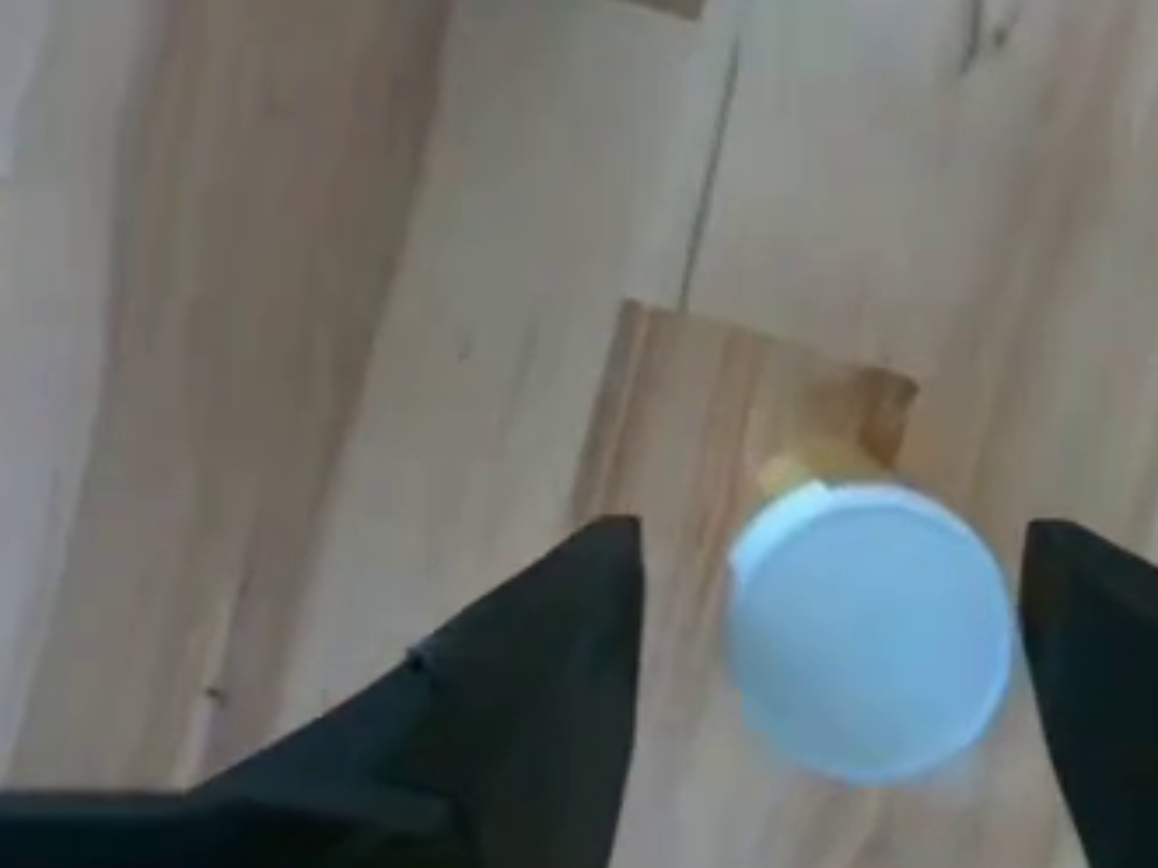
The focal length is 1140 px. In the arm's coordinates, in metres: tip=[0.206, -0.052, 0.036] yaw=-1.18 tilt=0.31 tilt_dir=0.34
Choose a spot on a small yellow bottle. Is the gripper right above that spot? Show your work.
Small yellow bottle: at (865, 628)
Where the gripper would land: (854, 575)
Error right in the image ≈ 0.000 m
Error up in the image ≈ -0.003 m
Image right, in the arm's axes = (cos(yaw), sin(yaw)) = (cos(-1.18), sin(-1.18)) = (0.381, -0.925)
Image up, in the arm's axes = (-sin(yaw), cos(yaw)) = (0.925, 0.381)
Move = error right · image right + error up · image up = 0.000 · (0.381, -0.925) + (-0.003) · (0.925, 0.381) = (-0.003, -0.001) m
Target = tip + move = (0.206, -0.052) + (-0.003, -0.001) = (0.203, -0.053) m
Length of the move = √((-0.003)² + (-0.001)²) = 0.003 m
Lined up (within 0.02 m)? 0.003 < 0.02, so yes
